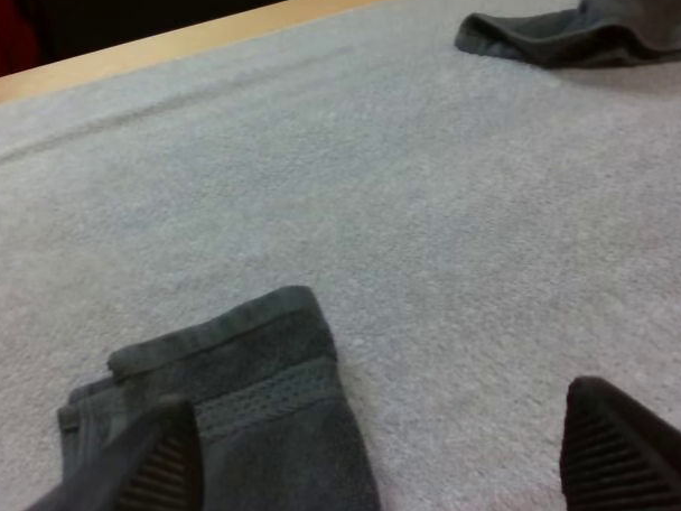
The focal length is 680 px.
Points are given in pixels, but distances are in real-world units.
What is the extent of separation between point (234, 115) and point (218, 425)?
220mm

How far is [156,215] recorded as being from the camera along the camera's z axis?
38.5cm

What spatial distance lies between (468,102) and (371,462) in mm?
236

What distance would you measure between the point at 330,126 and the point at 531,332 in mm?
186

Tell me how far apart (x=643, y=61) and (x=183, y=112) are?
28.7 centimetres

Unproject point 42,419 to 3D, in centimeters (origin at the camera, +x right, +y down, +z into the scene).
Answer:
(-13.2, 7.3, 30.6)

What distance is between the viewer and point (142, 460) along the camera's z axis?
0.265 feet

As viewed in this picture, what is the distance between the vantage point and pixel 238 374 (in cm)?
29.1

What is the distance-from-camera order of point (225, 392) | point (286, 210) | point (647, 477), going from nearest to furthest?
point (647, 477) → point (225, 392) → point (286, 210)

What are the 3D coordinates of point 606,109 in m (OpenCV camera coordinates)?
(0.154, -0.085, 0.396)

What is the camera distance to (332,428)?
0.275 metres

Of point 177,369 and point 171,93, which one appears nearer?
point 177,369

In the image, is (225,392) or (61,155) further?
(61,155)

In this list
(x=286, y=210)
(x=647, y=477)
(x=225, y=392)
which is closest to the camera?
(x=647, y=477)

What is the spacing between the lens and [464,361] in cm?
29.5

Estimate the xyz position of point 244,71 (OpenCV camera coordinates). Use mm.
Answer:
(-64, -124, 463)

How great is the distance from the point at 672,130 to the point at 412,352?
203 mm

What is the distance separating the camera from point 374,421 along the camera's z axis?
0.926 ft

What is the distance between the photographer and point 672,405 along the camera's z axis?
0.269 meters

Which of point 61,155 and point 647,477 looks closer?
point 647,477

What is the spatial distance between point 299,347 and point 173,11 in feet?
2.648

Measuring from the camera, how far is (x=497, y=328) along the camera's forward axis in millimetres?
304

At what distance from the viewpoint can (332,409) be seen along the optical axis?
279mm
